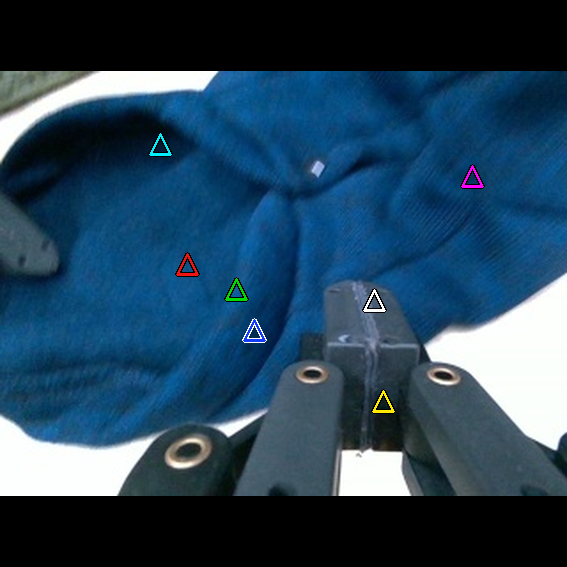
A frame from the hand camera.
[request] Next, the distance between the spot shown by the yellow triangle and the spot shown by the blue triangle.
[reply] approx. 7.7 centimeters
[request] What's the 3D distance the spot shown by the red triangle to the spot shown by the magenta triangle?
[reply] approx. 13.8 centimeters
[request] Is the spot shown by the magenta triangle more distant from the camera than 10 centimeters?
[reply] yes
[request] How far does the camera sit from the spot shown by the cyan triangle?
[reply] approx. 21.3 centimeters
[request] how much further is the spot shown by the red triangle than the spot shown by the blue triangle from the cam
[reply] approx. 3.5 centimeters
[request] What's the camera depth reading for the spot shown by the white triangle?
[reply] approx. 9.7 centimeters
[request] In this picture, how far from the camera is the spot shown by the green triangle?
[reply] approx. 15.4 centimeters
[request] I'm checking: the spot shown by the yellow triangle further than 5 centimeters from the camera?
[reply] yes
